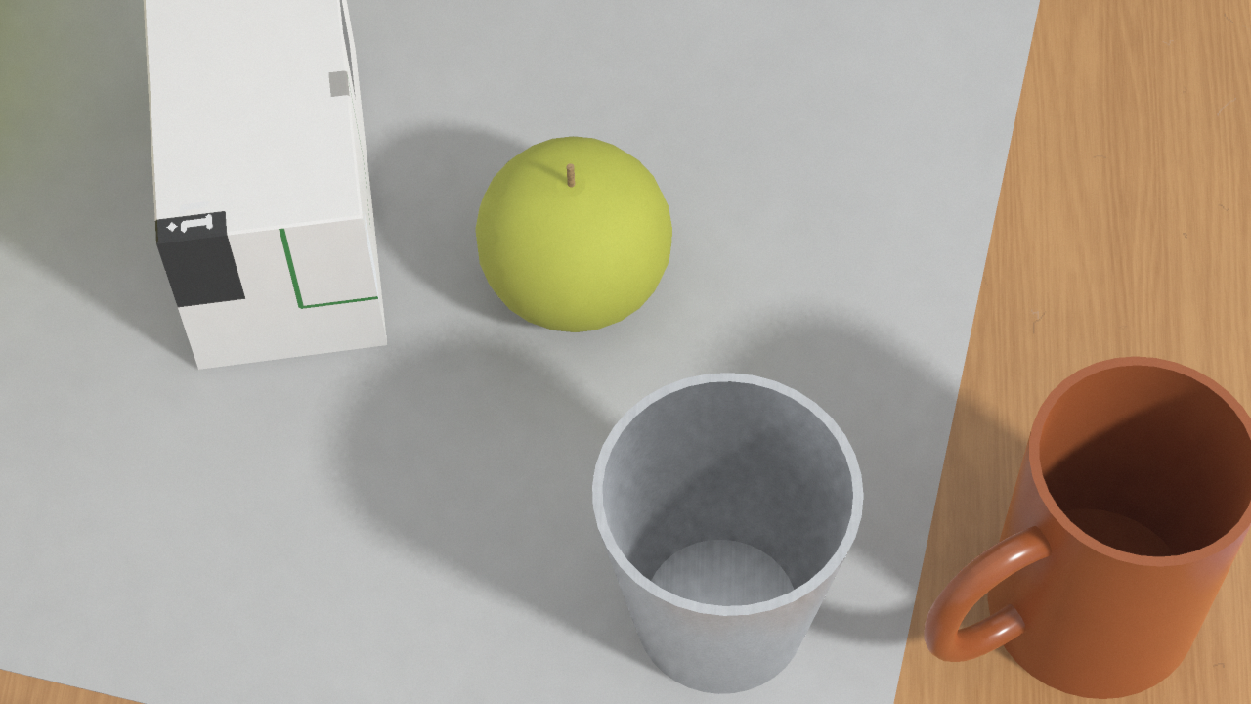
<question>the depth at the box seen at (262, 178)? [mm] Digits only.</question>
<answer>769</answer>
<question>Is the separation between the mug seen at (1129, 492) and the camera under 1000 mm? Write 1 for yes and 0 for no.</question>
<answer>1</answer>
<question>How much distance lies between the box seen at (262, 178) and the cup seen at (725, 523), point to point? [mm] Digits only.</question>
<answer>187</answer>
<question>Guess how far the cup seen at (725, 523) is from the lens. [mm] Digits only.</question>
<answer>782</answer>
